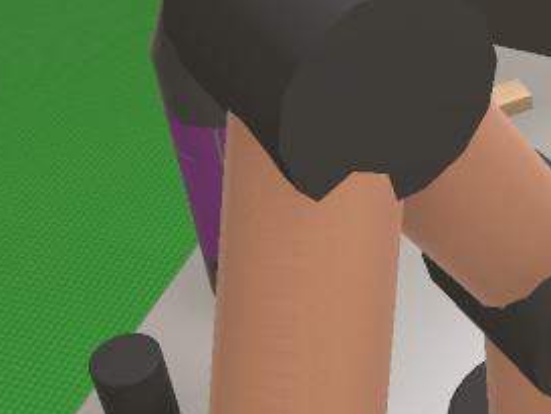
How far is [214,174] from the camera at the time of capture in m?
0.740

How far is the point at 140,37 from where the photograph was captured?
2791 mm

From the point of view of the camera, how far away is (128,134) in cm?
251.7

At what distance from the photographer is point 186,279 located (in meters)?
0.847
